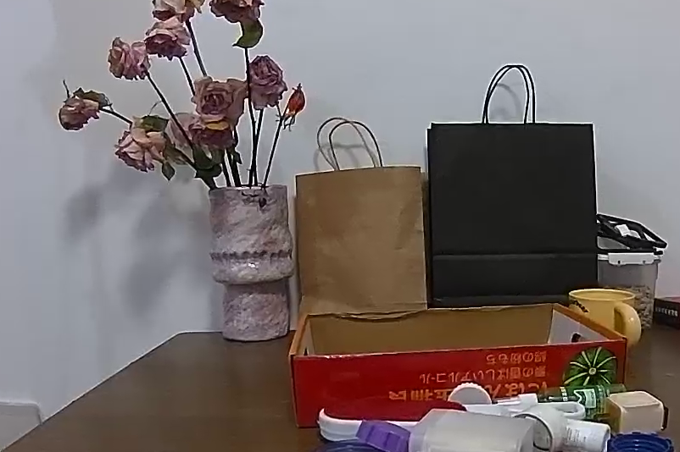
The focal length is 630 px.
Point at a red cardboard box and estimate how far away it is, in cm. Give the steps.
Location: (514, 350)
Edge pixels: (291, 371), (625, 356)
Size in pixels = √((625 - 291)² + (371 - 356)²) = 334 px
True size ≈ 33.0 cm
Depth = focal length · true size / size in pixels = 630 · 33.0 / 334 = 62.2 cm
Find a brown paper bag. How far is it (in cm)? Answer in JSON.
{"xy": [359, 221], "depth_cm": 99.7}
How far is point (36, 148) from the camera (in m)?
1.052
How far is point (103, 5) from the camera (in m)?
1.006
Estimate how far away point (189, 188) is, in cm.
105.9
